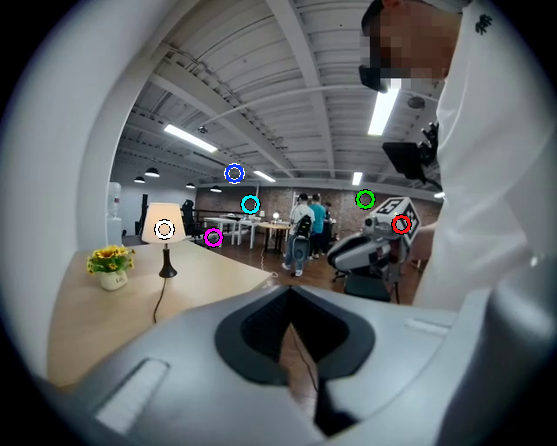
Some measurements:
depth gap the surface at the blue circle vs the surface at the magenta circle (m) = 1.03
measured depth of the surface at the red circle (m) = 0.18
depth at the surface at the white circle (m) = 0.46
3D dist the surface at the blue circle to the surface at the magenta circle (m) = 2.67
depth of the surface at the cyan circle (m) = 5.26
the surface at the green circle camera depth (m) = 4.72
